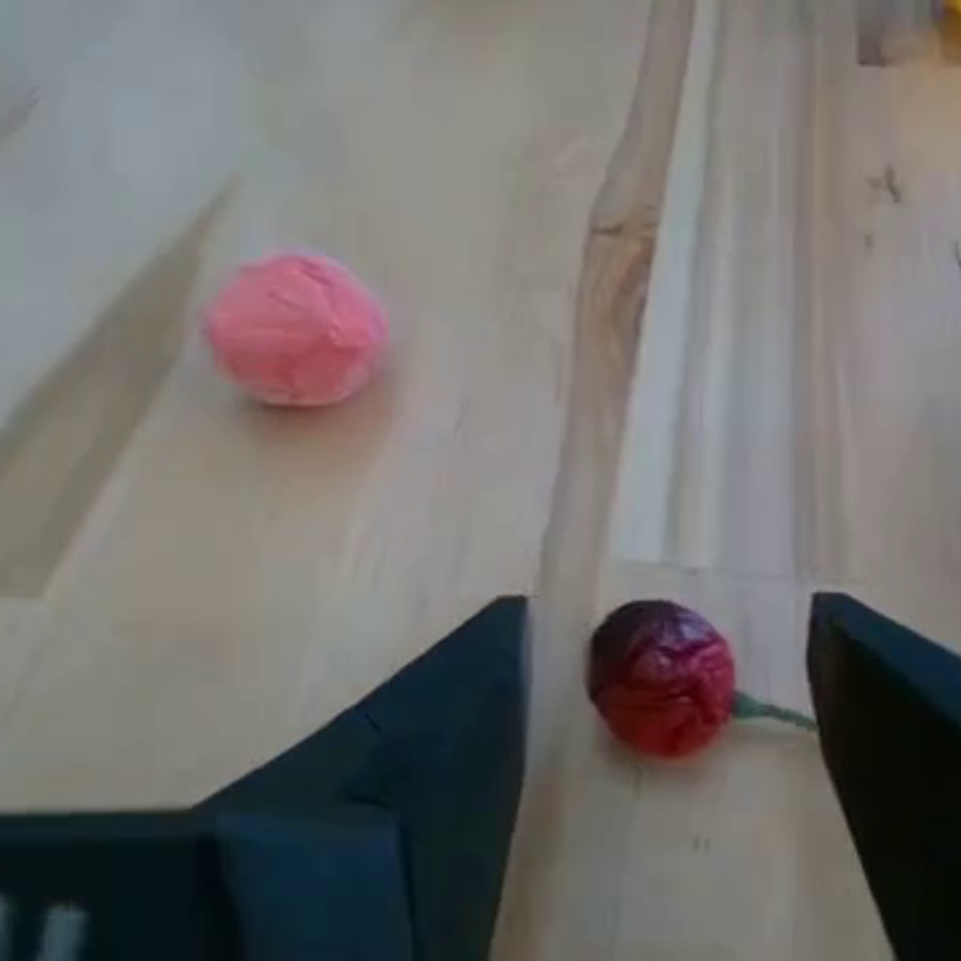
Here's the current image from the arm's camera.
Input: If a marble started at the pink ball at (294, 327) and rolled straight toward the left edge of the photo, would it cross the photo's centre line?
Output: no
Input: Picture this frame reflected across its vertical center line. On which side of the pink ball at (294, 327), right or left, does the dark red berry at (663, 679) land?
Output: left
